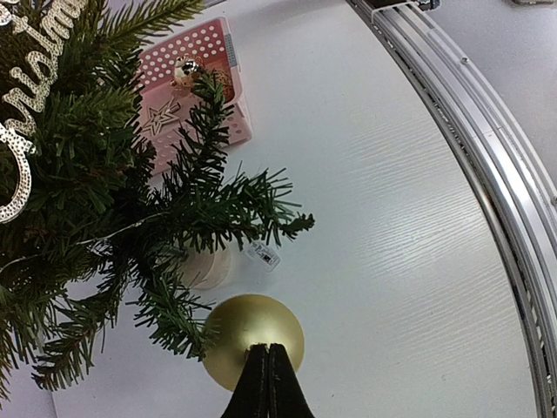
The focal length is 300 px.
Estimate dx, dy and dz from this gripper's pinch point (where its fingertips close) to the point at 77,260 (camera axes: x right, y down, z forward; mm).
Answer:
(-86, -28, 18)

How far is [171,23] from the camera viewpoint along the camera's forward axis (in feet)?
0.351

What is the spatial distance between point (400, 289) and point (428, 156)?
0.168 meters

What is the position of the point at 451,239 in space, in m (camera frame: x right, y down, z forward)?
(0.206, 0.041, 0.293)

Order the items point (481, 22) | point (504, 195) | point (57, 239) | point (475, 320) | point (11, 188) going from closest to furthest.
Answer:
1. point (11, 188)
2. point (57, 239)
3. point (475, 320)
4. point (504, 195)
5. point (481, 22)

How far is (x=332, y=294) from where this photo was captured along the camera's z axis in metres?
0.308

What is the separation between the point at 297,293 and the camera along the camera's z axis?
1.047ft

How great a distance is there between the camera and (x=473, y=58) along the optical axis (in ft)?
1.150

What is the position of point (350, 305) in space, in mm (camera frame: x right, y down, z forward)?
(86, 109, 299)

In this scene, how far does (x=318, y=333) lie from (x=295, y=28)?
482 millimetres

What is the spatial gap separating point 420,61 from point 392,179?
0.204 meters

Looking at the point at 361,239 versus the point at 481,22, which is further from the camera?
the point at 481,22

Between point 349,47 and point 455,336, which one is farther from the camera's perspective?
point 349,47

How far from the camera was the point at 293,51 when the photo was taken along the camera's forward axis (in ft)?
1.450

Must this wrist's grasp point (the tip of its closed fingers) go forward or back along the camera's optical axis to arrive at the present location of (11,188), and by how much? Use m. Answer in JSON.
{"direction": "back", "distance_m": 0.025}

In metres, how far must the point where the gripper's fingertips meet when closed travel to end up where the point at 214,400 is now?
0.280

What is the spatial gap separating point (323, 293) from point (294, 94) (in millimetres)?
276

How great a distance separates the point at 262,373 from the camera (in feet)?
0.241

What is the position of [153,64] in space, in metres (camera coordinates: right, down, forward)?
(-0.203, -0.242, 0.449)

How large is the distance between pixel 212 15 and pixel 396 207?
540 mm

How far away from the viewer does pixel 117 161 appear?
0.296 ft

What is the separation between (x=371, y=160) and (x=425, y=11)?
332 mm

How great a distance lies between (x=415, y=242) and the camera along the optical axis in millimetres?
303

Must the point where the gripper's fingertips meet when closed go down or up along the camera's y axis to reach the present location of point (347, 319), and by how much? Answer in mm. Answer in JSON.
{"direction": "down", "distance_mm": 71}

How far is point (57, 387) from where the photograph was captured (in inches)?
3.92

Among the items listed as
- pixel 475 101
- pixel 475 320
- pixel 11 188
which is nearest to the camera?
pixel 11 188

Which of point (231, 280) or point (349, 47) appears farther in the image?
point (349, 47)
